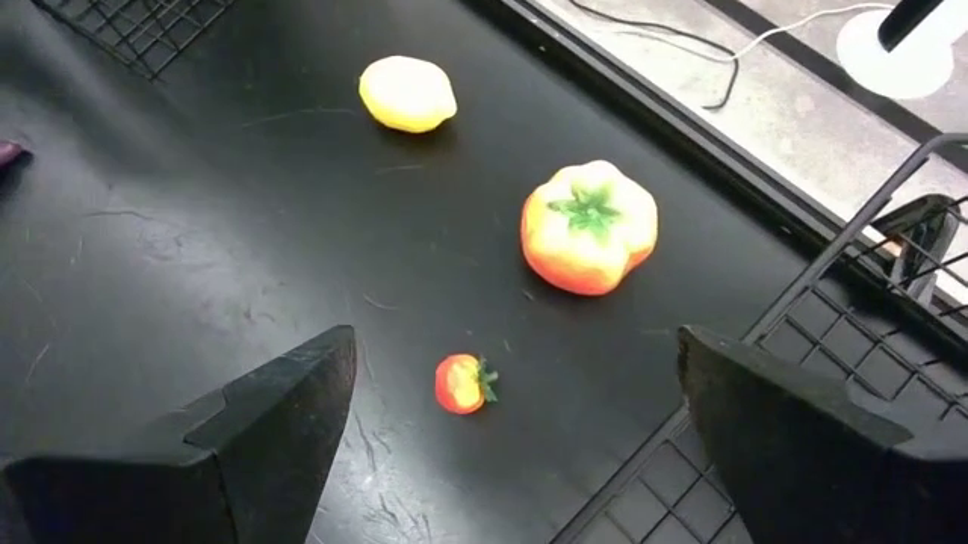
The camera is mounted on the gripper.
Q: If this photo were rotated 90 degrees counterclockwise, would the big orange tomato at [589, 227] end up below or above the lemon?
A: above
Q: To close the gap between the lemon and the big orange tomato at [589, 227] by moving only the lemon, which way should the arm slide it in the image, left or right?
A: right
